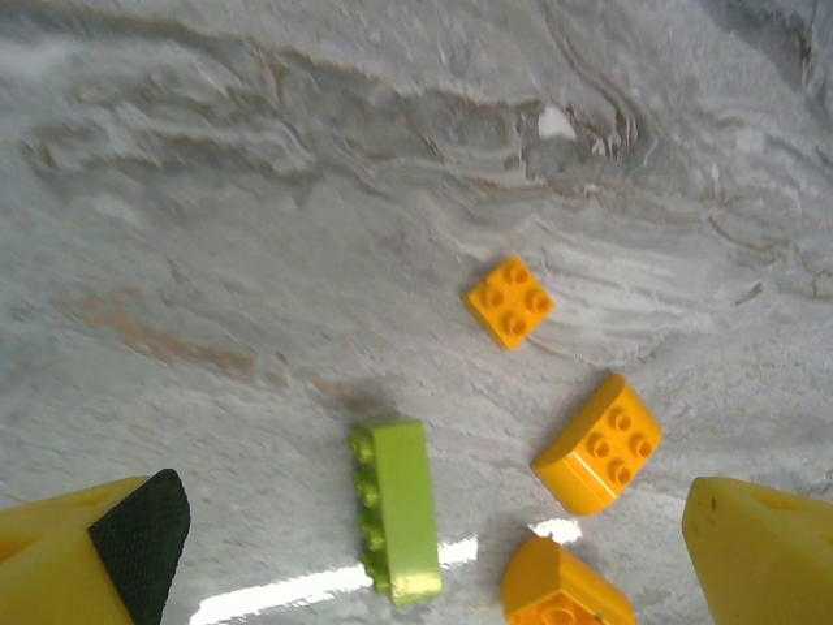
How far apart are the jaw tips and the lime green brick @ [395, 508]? Something like 97 mm.
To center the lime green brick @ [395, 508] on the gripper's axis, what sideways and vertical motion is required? You'd move 12 mm left and 70 mm down.
